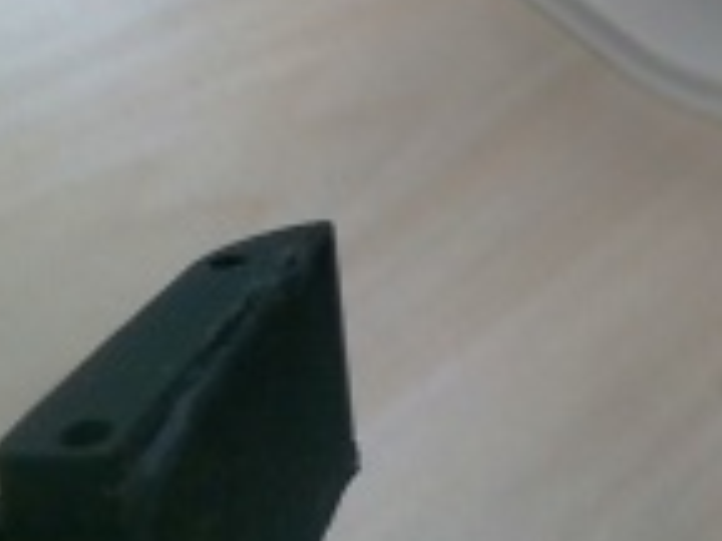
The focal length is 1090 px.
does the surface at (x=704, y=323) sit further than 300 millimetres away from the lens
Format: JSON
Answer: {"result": false}
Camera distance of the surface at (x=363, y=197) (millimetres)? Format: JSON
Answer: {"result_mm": 213}
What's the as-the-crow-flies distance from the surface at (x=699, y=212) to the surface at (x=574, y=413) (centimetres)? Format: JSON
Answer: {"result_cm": 5.3}
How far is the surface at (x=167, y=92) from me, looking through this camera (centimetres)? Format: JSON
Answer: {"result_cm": 23.1}
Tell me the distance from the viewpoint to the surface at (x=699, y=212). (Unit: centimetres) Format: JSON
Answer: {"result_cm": 20.7}
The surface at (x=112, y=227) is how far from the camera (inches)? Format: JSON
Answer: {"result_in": 8.4}
